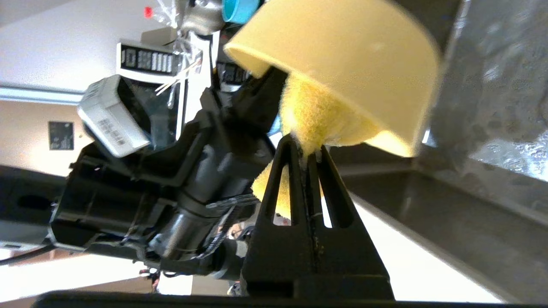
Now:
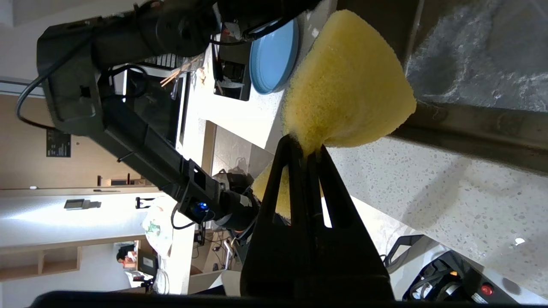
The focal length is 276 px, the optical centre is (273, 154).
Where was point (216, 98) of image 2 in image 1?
hidden
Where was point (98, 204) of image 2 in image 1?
hidden
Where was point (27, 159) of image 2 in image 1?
[30, 152]
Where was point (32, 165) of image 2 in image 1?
[36, 158]
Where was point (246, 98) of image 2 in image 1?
hidden
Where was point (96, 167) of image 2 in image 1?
hidden
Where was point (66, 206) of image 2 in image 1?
hidden
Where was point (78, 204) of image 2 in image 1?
hidden
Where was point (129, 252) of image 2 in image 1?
hidden
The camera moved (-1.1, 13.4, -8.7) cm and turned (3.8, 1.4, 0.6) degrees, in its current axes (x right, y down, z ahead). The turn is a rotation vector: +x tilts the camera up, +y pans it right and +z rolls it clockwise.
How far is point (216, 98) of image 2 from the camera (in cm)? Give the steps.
In image 1: hidden, so can't triangulate
Depth ≈ 99.8 cm
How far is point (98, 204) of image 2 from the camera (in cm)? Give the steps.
In image 1: hidden, so can't triangulate
Depth ≈ 313.8 cm
